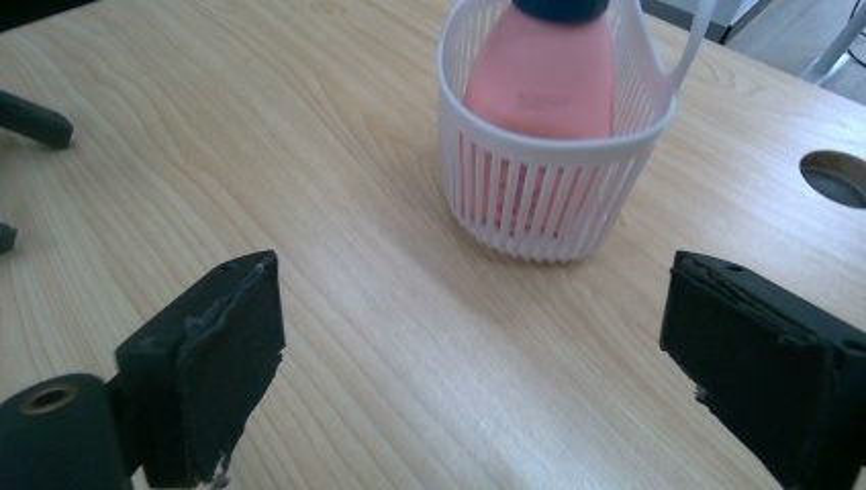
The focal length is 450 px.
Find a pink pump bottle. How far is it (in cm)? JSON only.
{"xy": [540, 88], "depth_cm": 17.6}
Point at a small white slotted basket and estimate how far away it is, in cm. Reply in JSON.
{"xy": [536, 188], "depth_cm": 18.3}
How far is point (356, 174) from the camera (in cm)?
27.8
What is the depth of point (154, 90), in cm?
33.1
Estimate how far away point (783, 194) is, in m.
0.267
